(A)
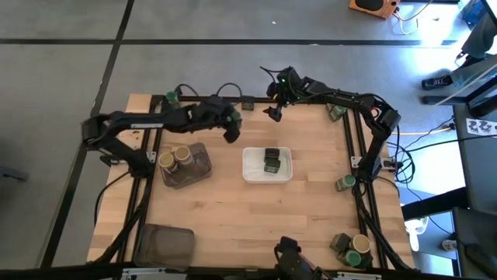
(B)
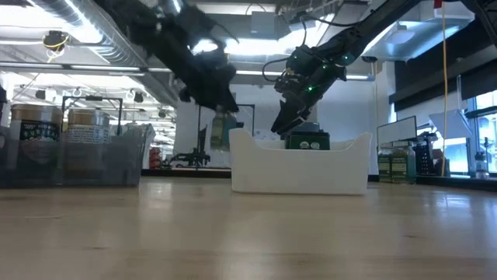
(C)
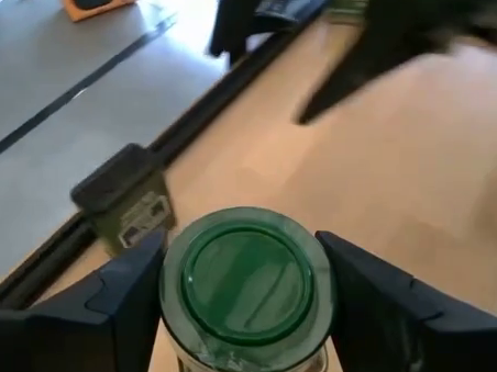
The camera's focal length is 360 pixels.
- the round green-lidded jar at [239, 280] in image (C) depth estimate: 88 millimetres
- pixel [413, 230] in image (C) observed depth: 297 millimetres
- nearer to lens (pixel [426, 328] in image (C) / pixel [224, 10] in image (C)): Pixel [426, 328] in image (C)
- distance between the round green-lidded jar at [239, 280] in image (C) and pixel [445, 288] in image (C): 236 millimetres
